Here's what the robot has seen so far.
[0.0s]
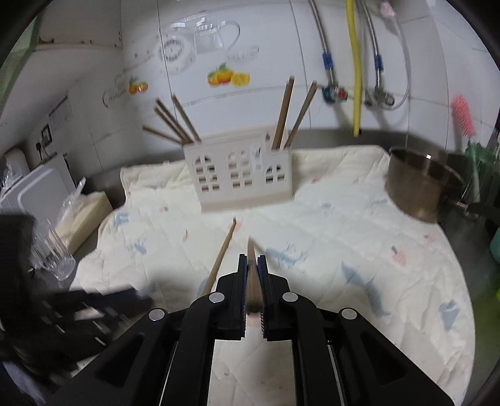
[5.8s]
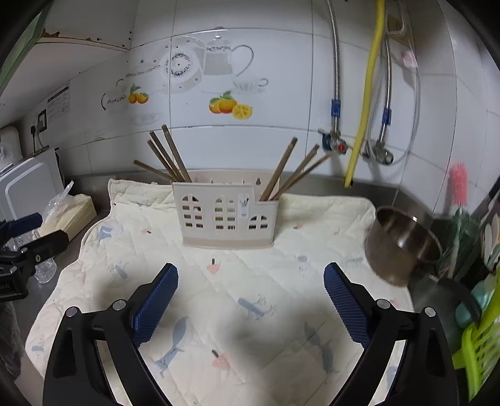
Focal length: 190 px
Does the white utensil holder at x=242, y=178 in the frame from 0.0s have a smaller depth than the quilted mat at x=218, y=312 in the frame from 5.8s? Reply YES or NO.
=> NO
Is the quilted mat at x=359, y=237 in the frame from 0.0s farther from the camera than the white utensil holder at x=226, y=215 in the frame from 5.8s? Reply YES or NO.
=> NO
